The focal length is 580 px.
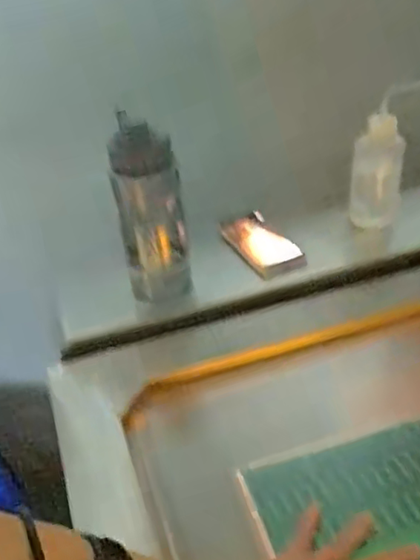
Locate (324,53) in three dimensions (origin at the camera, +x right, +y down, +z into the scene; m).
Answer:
(0.228, -0.448, 1.192)

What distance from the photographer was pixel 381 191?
0.937 metres

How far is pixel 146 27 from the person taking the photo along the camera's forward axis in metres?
0.926

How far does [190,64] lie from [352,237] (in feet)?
1.402

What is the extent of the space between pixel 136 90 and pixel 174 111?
0.303 ft

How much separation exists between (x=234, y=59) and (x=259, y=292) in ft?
1.572

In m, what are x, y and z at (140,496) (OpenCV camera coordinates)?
(-0.077, 0.240, 0.633)

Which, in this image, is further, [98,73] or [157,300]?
[98,73]

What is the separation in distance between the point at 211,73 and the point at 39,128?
326 millimetres

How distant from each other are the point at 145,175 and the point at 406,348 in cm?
42.0

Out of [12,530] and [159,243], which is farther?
[159,243]

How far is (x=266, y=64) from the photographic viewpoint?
120.9cm

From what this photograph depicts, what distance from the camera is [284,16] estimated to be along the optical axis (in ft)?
3.522

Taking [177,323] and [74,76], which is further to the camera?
[74,76]

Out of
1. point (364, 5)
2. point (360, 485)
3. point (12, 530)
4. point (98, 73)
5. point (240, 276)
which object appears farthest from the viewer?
point (364, 5)

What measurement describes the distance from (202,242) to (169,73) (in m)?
0.346

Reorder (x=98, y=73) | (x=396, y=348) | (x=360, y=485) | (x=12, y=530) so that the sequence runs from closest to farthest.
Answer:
(x=12, y=530)
(x=360, y=485)
(x=396, y=348)
(x=98, y=73)

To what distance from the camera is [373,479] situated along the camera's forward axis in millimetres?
617

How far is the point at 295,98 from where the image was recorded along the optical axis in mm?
1324

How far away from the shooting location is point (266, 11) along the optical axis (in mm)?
1038

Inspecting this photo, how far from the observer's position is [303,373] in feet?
2.518

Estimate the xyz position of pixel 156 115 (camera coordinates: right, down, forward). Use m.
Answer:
(-0.101, -0.313, 1.133)

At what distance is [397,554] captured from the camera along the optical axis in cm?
54.0
